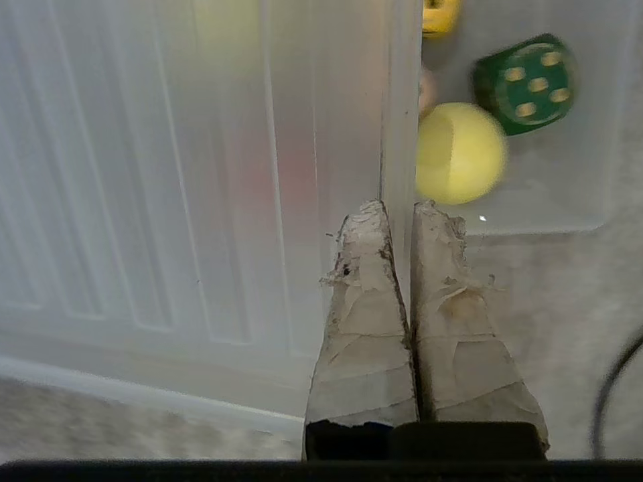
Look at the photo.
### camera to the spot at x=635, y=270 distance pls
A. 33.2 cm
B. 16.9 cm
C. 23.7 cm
A. 33.2 cm

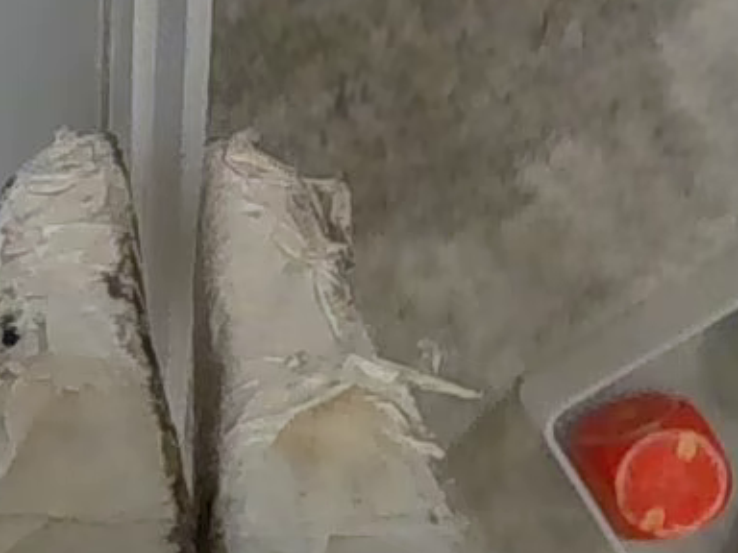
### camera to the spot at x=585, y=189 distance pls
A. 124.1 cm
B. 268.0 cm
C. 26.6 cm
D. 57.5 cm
D. 57.5 cm

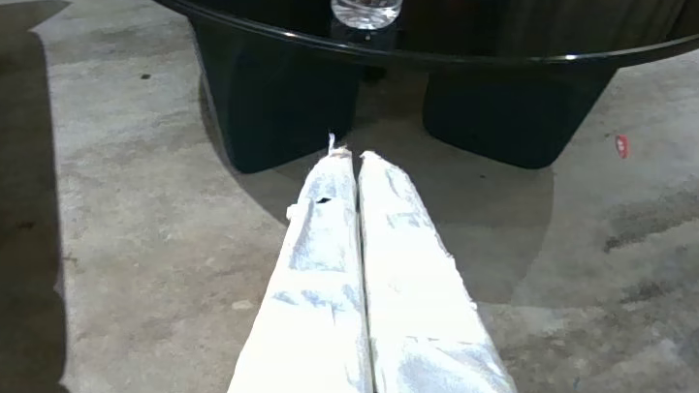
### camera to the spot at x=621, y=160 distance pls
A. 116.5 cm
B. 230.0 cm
A. 116.5 cm

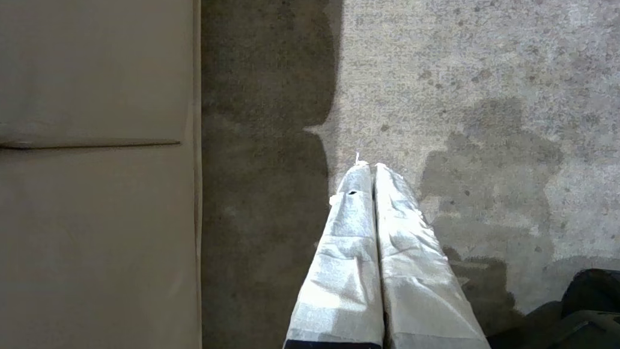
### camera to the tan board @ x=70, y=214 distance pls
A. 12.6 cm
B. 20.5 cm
B. 20.5 cm

